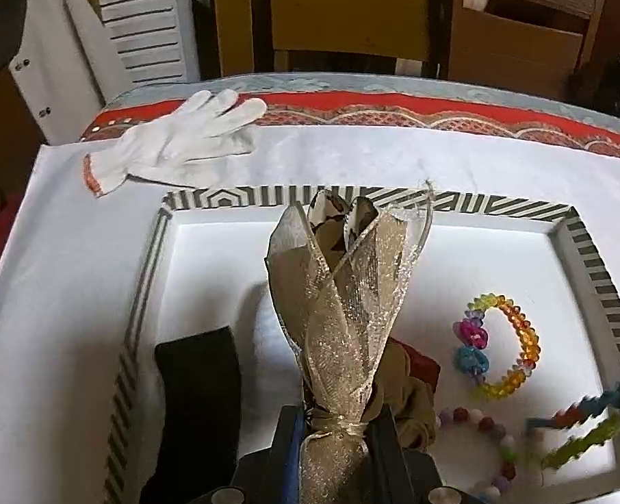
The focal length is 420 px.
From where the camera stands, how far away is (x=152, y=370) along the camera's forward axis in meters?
0.244

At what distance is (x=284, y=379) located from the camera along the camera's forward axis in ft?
0.802

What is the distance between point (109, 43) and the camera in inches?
29.68

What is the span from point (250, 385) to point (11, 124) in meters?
0.884

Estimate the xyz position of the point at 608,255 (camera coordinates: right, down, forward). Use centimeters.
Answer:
(27.6, -0.6, 32.2)

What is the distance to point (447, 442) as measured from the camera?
218 mm

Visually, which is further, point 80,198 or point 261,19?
point 261,19

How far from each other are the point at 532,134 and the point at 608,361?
0.301 m

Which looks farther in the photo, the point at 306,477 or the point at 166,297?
the point at 166,297

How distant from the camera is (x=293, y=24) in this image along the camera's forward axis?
0.816m

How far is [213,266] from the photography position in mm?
299

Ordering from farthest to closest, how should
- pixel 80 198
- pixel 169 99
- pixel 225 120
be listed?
pixel 169 99 > pixel 225 120 > pixel 80 198

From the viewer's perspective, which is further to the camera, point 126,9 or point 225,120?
point 126,9

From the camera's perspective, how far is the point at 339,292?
98 millimetres

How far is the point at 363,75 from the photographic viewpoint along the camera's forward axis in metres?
0.501

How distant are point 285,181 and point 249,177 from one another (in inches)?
1.28

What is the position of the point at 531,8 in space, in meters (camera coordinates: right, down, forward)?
(0.514, -0.616, 0.797)

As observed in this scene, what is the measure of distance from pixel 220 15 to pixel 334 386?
3.184 ft

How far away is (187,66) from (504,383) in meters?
1.012

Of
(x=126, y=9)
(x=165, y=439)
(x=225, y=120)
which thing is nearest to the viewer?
(x=165, y=439)

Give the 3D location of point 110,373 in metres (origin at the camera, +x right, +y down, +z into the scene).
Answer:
(-0.133, 0.076, 0.247)

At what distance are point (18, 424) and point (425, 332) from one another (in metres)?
0.290

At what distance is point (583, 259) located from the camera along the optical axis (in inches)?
11.27
